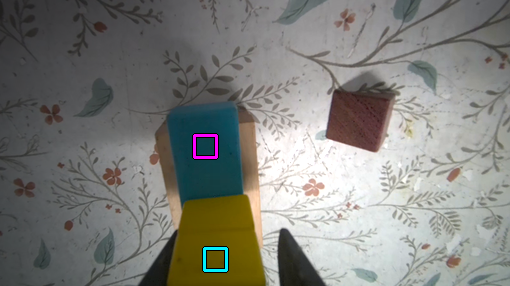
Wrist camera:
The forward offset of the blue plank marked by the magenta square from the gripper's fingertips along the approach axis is 16mm.
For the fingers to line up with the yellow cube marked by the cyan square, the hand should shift 4mm left.
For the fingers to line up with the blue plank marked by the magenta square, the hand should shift 9mm left.
